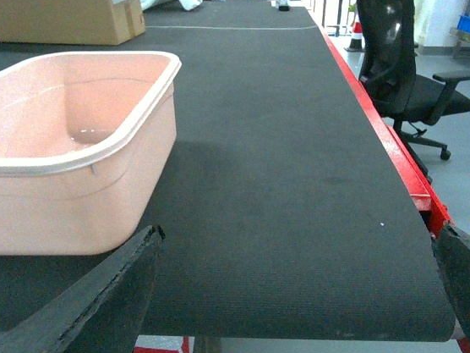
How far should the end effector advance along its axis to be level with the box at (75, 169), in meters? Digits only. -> 0.153
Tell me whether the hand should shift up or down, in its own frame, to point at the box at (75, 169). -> down
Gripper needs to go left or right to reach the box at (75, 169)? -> left
